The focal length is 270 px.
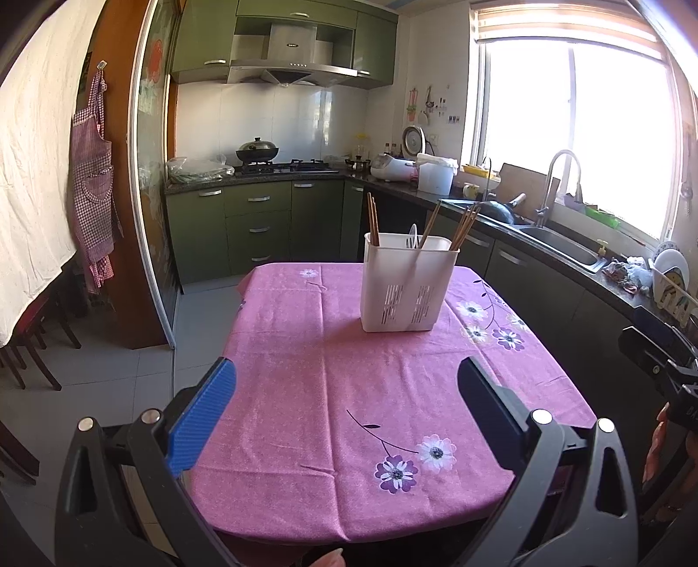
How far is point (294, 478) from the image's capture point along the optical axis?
0.226m

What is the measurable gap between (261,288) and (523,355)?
0.547 m

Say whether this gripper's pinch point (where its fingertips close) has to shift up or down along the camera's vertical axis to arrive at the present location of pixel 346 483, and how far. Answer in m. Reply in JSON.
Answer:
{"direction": "down", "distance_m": 0.171}

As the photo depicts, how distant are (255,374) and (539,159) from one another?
1715 mm

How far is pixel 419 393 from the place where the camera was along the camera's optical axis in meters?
0.342

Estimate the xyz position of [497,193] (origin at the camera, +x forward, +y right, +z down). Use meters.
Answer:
(1.288, 0.859, -0.528)

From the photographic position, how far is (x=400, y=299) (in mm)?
419

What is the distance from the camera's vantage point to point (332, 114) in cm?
208.6

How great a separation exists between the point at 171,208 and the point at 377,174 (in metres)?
1.355

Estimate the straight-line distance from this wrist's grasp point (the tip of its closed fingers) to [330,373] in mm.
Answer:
253

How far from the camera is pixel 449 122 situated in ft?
4.983

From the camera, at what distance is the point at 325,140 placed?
7.140ft

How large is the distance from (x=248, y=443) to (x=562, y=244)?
53.48 inches

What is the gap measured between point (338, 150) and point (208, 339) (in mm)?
1941

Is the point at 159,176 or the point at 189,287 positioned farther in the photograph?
the point at 189,287

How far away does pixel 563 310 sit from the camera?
2.171 ft

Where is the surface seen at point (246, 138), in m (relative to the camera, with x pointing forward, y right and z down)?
(1.863, -0.823, -1.218)

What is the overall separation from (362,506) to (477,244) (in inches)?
39.36

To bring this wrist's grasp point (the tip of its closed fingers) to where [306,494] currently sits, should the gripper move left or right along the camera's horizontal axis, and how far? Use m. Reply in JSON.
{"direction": "left", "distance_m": 0.041}

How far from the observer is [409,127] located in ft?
5.138

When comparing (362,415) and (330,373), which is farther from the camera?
(330,373)

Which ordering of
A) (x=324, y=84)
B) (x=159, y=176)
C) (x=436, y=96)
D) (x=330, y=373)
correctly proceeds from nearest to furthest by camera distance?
(x=330, y=373), (x=159, y=176), (x=436, y=96), (x=324, y=84)

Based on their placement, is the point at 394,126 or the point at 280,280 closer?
the point at 280,280

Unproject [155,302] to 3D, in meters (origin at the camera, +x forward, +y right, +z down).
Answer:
(1.098, -0.955, 0.081)

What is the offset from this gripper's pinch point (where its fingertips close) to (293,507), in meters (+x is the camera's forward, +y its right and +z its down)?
(0.065, -0.052, 0.185)

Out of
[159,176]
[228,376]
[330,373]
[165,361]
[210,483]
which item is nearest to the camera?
[228,376]

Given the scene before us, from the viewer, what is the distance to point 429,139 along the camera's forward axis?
1.715 meters
